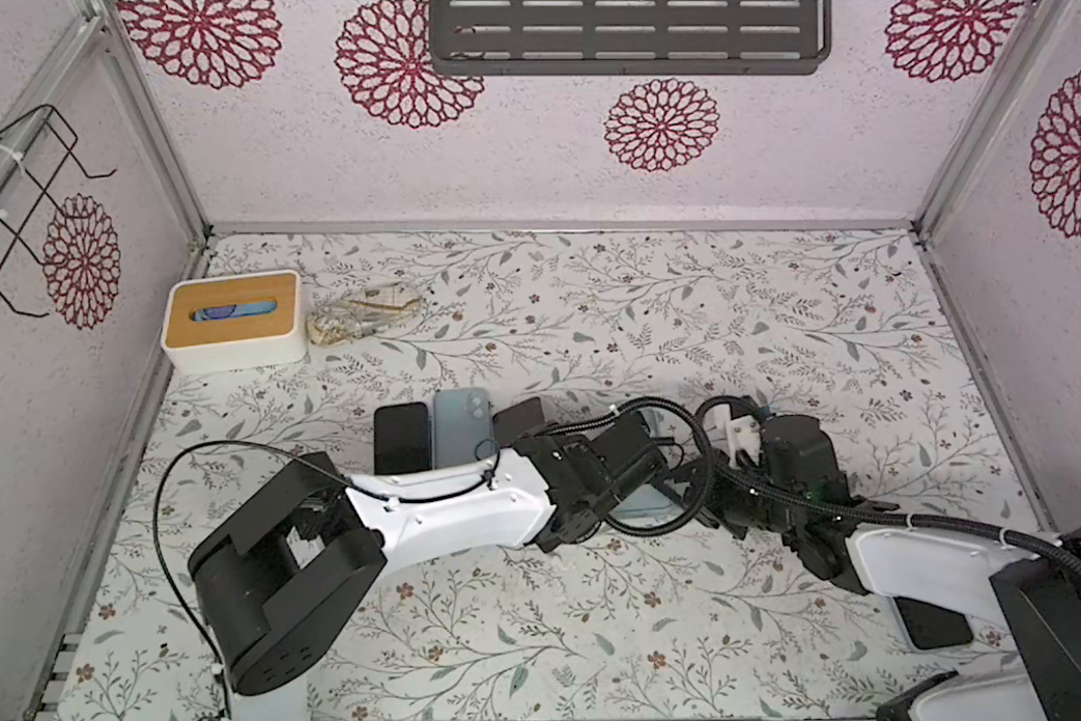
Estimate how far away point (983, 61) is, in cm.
106.2
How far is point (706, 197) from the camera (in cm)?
126.2
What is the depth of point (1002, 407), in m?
1.087
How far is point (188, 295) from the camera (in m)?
1.078
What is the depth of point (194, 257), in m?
1.258
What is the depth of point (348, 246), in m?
1.213
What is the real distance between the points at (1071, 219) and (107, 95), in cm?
126.4
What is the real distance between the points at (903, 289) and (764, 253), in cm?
20.9
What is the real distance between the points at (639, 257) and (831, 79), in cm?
37.0
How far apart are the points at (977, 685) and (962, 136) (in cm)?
82.5
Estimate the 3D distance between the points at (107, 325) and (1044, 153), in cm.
126.5
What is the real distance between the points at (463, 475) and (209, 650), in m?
0.470
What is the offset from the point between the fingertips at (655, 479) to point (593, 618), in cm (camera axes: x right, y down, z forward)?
-7.6, 14.5, -4.2
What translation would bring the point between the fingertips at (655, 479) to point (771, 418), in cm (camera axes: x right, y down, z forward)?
9.4, -9.2, -13.6
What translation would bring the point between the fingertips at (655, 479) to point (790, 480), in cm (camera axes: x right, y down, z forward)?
10.3, -3.7, -16.3
